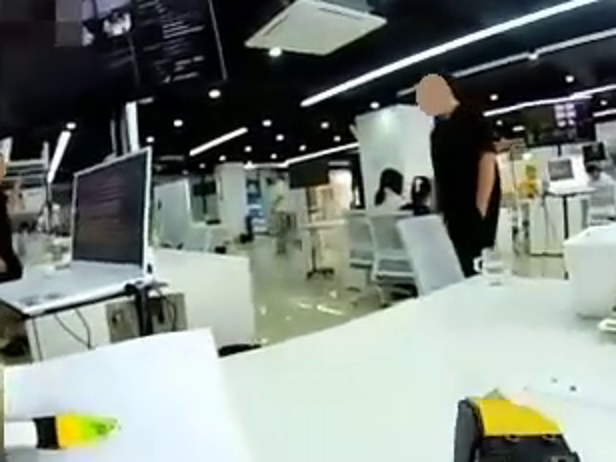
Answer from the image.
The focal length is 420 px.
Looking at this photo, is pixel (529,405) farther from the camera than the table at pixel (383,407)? No.
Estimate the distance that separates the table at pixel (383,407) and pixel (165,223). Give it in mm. About 3874 mm.
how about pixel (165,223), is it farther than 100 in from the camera Yes.
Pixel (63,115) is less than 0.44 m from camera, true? No.
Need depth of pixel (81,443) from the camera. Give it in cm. About 26.8 cm.
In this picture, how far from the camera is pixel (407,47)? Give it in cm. About 455.2 cm.
